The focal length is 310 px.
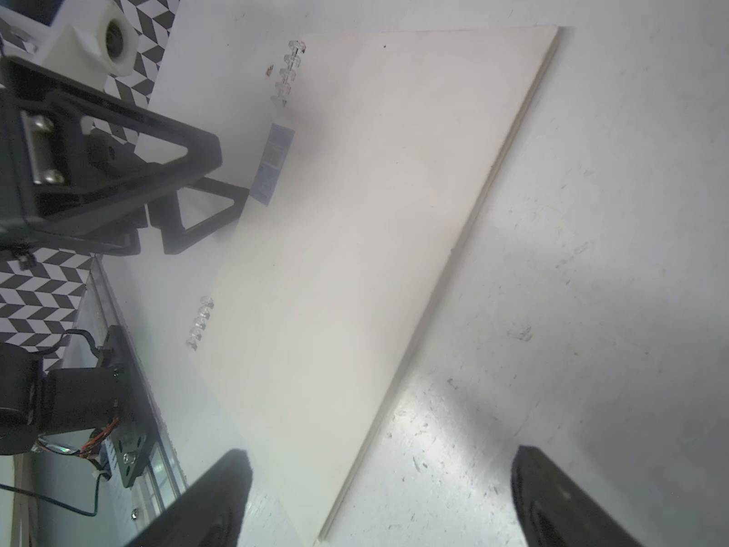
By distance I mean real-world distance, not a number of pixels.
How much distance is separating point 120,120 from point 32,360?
0.979 feet

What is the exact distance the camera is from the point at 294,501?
17.9 centimetres

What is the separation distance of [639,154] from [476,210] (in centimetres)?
5.6

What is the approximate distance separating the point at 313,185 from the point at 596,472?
0.191 metres

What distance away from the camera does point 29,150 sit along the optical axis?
0.135 meters

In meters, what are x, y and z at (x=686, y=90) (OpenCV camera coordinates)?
(0.109, -0.058, 0.111)

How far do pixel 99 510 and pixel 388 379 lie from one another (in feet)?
1.346

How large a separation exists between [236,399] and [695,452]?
234 mm

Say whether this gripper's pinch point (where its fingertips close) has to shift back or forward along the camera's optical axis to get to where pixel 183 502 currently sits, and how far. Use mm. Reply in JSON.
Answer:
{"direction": "back", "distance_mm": 25}

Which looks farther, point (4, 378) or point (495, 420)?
point (4, 378)

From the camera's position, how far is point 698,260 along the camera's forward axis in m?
0.103

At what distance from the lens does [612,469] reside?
10.4 cm

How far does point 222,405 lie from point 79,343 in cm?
42.5

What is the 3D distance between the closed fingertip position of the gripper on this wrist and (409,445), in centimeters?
6.2

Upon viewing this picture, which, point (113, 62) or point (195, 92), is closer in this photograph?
point (113, 62)

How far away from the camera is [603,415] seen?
108 mm

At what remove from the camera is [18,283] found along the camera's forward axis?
449 mm

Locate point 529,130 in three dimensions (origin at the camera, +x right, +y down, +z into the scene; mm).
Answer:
(71, -58, 137)

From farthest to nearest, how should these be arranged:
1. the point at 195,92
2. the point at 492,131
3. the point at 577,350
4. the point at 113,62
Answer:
the point at 195,92
the point at 113,62
the point at 492,131
the point at 577,350

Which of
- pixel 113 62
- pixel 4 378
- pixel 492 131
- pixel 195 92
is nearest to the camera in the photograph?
pixel 492 131

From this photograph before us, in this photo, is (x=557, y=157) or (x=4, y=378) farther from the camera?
(x=4, y=378)

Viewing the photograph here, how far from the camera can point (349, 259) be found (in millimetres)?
179

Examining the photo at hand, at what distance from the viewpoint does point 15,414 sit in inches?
9.68

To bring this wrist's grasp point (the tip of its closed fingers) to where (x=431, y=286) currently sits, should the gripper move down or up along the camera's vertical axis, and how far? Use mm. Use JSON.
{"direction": "up", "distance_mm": 46}

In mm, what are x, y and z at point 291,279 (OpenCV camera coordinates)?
(-50, 4, 206)

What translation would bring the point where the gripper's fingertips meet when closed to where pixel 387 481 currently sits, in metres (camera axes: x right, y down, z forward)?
(0.011, 0.044, 0.057)

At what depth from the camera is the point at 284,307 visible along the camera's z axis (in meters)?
0.206
